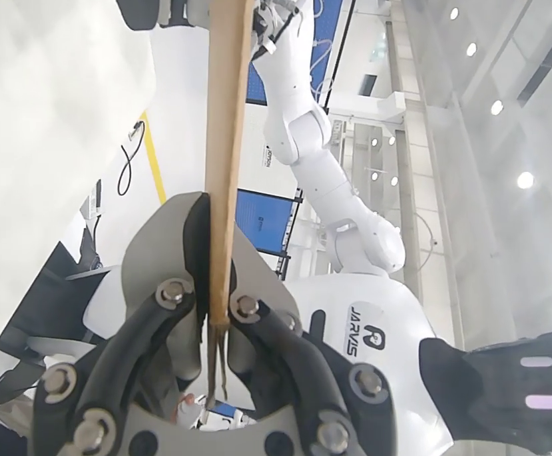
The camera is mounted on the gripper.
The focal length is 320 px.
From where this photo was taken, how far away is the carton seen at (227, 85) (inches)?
around 3.3 inches

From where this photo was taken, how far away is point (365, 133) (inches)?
around 265.5 inches

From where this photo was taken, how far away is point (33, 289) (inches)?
around 31.1 inches

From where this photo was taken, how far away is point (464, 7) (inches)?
around 212.8 inches

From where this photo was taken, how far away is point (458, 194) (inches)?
around 205.3 inches

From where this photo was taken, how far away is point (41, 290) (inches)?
around 31.6 inches

